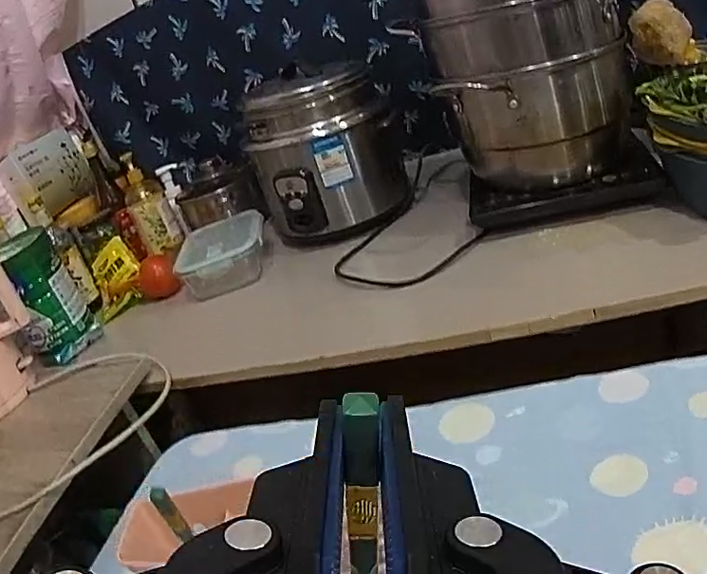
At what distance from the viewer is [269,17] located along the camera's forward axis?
1.06 metres

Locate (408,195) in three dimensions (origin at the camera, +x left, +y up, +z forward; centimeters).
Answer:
(-9.3, 15.5, 99.0)

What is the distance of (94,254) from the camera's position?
1.06 metres

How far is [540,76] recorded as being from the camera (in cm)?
66.8

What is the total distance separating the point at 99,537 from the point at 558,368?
68.7 centimetres

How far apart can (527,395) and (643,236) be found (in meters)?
0.28

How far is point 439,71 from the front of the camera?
76.5cm

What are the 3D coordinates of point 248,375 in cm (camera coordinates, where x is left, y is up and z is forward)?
(12.9, -10.8, 70.7)

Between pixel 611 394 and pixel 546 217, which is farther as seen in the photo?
pixel 546 217

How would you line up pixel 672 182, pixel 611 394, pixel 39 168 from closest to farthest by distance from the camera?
pixel 611 394
pixel 672 182
pixel 39 168

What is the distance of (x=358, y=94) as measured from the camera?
89.1 centimetres

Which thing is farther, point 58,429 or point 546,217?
point 546,217

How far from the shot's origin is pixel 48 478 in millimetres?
563

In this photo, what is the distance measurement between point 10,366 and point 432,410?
0.60 meters

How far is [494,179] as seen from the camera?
80.3 cm

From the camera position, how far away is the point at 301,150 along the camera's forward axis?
0.88m

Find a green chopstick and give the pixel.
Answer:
(171, 512)

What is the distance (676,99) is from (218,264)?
683mm
